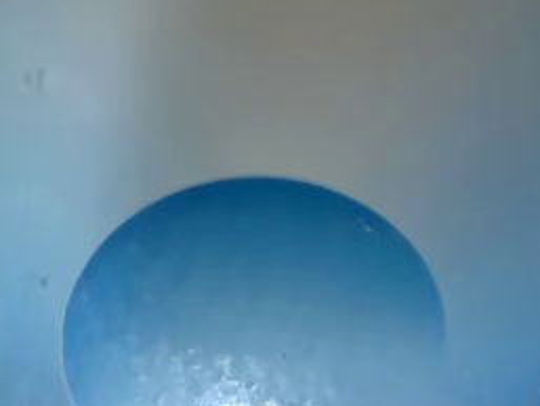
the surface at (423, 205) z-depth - 74 mm
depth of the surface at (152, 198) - 73 mm
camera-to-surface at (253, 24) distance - 68 mm
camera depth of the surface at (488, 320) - 78 mm
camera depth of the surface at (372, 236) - 75 mm
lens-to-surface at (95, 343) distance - 77 mm
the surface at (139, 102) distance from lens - 70 mm
